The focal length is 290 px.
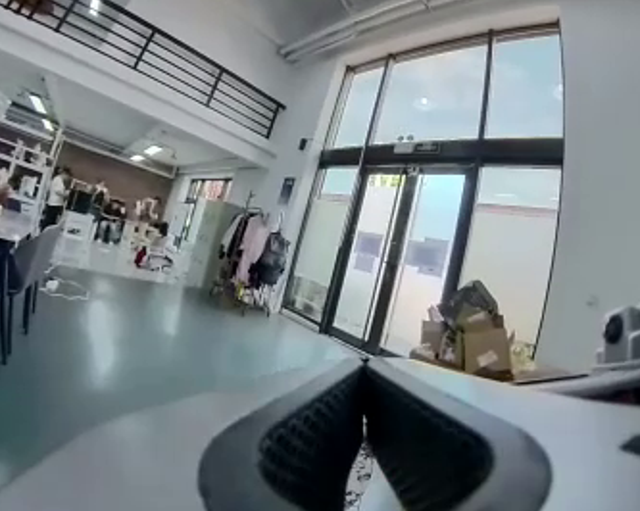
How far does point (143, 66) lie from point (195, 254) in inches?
135.02

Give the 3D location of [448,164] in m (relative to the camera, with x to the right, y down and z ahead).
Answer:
(1.541, -1.082, 3.148)

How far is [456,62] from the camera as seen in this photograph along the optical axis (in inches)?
126.71

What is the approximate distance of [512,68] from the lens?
2.649 metres

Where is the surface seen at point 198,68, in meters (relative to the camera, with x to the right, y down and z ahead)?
(-2.033, -2.955, 3.981)

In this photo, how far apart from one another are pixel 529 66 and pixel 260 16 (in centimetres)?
469.9

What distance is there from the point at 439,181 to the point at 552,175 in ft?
4.285

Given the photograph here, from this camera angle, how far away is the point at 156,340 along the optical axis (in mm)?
2448

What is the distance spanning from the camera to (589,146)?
1.850 meters

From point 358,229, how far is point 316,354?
5.779 feet

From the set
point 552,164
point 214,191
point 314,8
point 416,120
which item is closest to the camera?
point 552,164

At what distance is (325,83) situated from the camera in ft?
14.906

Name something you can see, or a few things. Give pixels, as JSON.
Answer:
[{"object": "tall windows", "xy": [437, 191]}]

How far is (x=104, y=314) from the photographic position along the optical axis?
2.563 m

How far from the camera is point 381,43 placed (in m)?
3.754

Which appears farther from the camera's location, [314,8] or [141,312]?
[314,8]

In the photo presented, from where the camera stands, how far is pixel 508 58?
268.7 cm

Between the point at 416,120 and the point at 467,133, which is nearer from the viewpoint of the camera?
the point at 467,133
